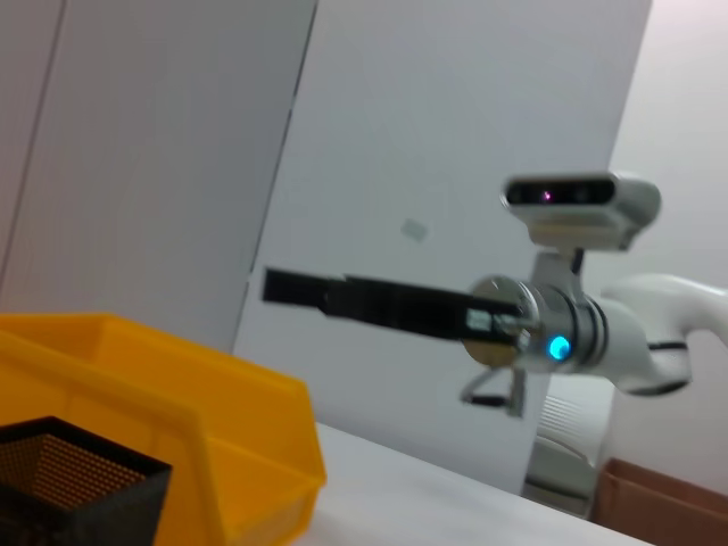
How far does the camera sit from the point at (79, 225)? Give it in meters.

0.587 m.

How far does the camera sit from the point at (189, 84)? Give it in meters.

0.686 m.

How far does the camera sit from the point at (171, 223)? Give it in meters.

0.712 m.

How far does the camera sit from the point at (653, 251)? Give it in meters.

2.502 m.

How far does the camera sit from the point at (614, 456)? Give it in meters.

2.541 m.

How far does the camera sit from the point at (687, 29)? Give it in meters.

2.454 m.

